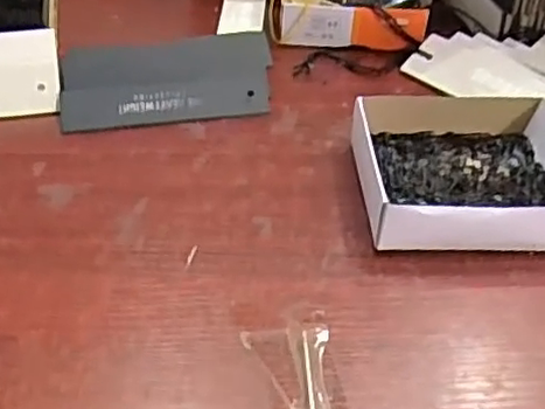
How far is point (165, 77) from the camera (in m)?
0.46
